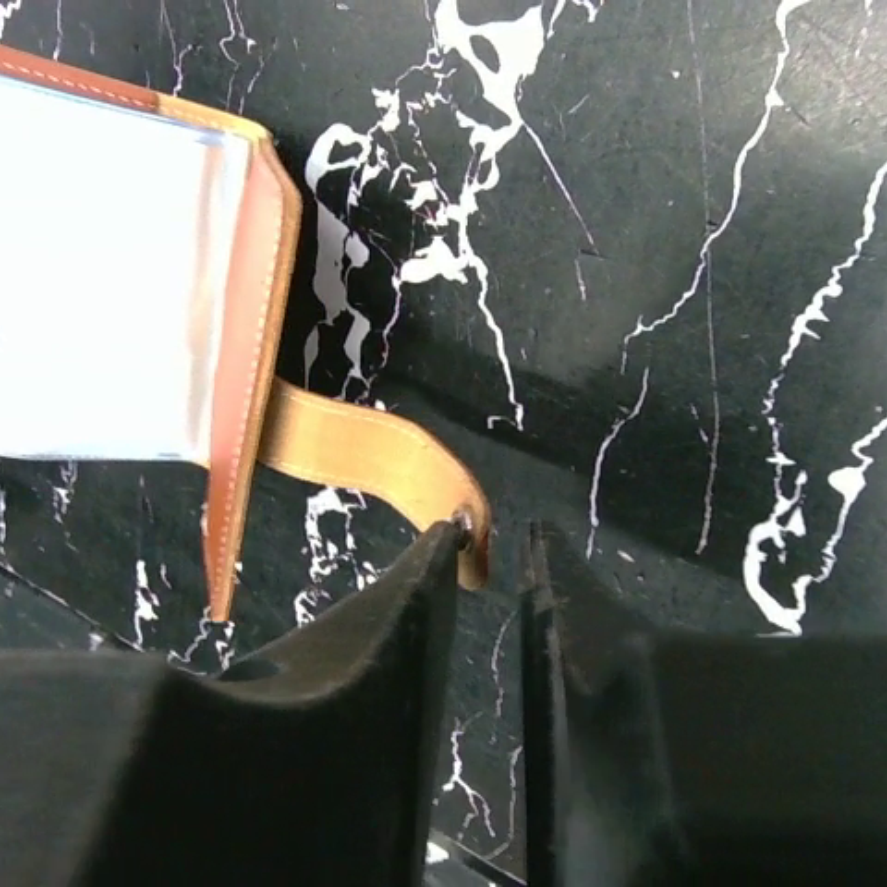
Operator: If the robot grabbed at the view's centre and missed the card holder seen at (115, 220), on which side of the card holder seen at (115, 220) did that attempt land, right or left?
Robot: right
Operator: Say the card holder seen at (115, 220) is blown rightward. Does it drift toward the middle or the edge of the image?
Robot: the middle
